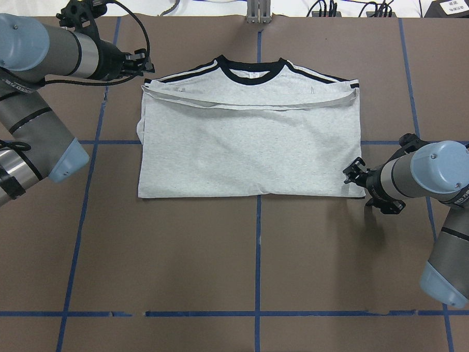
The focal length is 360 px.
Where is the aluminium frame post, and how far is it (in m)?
(259, 11), 0.992 m
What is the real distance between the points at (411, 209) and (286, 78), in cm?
46.1
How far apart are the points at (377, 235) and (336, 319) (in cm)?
20.8
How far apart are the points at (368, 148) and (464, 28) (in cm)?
49.0
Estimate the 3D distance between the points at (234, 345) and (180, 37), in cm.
81.3
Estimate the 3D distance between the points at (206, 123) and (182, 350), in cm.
51.9
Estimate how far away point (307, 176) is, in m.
0.854
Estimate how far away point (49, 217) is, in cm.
82.4
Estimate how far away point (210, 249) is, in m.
0.803
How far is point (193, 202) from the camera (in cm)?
84.4
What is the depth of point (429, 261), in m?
0.586
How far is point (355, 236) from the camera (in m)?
0.819
